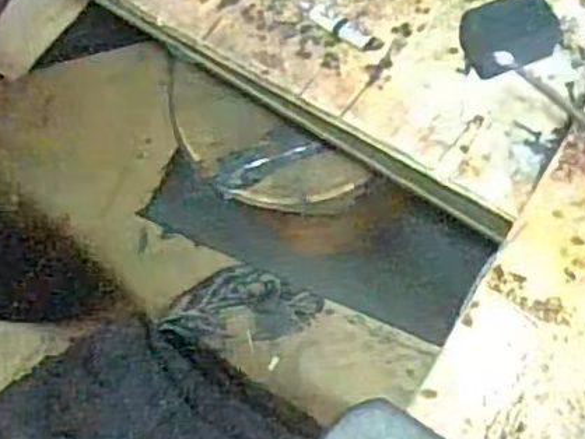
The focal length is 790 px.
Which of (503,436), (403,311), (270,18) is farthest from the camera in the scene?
(403,311)

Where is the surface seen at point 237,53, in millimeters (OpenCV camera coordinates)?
(-45, -136, 648)

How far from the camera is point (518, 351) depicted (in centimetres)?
51.7

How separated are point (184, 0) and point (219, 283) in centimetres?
80.6

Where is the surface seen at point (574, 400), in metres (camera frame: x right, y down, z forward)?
(0.179, 0.115, 0.499)

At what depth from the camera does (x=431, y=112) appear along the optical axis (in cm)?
60.8

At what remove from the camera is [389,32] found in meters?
0.638

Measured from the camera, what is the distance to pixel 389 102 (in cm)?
61.4

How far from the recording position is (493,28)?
0.600 metres

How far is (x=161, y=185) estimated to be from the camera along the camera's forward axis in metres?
1.536

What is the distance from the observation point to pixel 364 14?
25.60 inches

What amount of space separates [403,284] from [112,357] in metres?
0.710

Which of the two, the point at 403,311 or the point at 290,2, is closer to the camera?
the point at 290,2

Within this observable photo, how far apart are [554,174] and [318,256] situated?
890 millimetres

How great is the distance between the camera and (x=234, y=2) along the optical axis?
673mm

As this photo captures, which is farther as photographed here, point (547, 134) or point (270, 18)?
point (270, 18)

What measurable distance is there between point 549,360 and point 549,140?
0.559ft

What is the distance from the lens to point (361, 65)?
24.85 inches

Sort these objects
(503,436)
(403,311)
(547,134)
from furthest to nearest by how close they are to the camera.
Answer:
1. (403,311)
2. (547,134)
3. (503,436)

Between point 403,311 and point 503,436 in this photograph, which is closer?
point 503,436

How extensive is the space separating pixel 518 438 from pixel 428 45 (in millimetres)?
310

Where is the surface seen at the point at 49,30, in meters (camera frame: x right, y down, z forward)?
(-0.480, -0.380, 1.618)

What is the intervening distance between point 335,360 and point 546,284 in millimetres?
892
